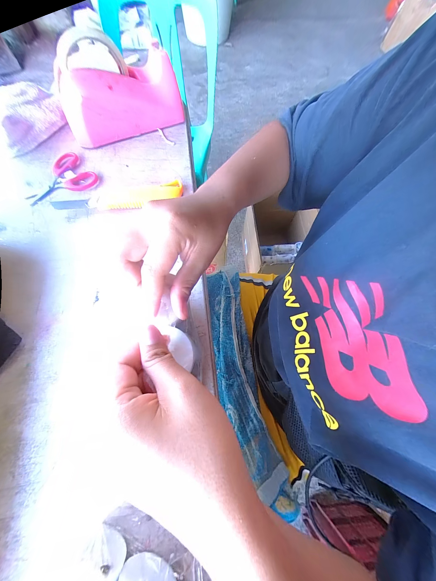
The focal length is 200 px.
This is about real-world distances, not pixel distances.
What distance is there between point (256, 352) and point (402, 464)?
260 millimetres

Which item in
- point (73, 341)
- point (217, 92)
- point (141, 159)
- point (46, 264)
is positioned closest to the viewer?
point (73, 341)

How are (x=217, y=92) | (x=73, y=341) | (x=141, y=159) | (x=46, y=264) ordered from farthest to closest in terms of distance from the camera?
1. (x=217, y=92)
2. (x=141, y=159)
3. (x=46, y=264)
4. (x=73, y=341)

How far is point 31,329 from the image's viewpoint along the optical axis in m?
0.254

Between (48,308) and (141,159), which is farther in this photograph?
(141,159)

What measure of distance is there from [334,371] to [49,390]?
0.328 meters

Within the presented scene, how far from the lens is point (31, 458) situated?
0.699 feet

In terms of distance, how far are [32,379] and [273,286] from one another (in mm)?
423

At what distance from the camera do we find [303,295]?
26.9 cm

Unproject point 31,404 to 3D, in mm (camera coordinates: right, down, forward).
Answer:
(-214, 131, 229)

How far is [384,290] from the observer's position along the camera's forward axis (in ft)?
0.602

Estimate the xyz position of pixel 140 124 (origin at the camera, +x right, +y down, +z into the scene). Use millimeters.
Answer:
(-137, -293, 351)

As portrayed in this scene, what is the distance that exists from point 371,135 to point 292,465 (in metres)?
0.487

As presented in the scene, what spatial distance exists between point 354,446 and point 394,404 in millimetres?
64

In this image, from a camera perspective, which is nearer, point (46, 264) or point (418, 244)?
point (418, 244)

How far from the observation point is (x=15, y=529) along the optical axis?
19.5 cm

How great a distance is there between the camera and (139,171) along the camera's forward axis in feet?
1.103

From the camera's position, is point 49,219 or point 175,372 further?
point 49,219

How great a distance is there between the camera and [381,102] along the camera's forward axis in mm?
173

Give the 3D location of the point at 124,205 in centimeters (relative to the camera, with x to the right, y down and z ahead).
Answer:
(-14.4, -13.1, 30.5)

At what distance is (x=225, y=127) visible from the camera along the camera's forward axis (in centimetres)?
143.2

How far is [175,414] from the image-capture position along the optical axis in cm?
10.7

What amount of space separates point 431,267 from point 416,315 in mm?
38
